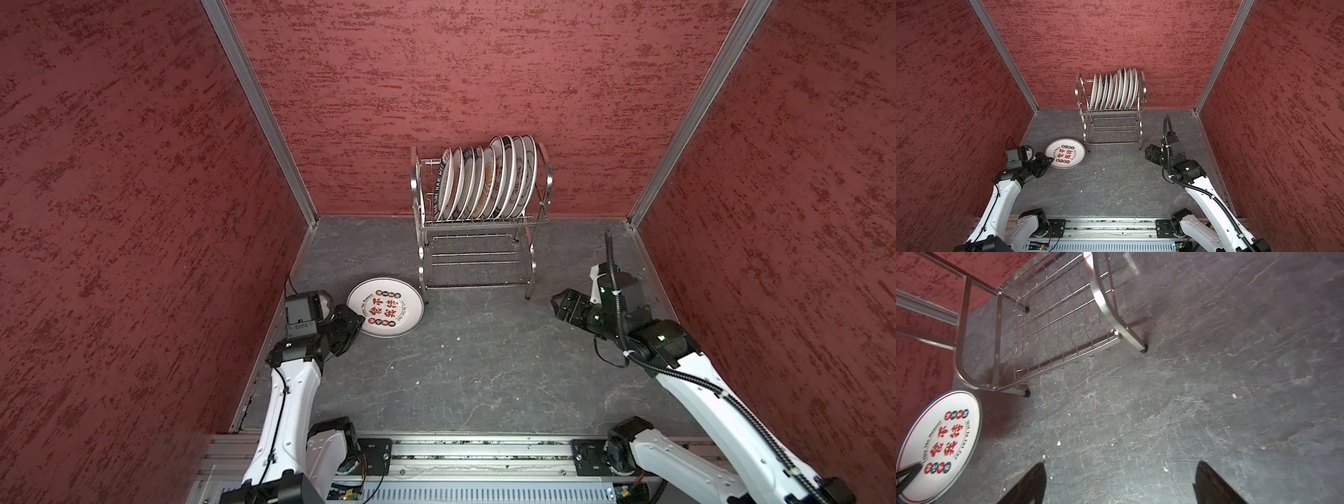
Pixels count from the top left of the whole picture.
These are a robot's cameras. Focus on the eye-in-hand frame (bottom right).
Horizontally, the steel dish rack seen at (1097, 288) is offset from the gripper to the left.
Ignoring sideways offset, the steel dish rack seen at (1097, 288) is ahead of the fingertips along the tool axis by 16.7 cm.
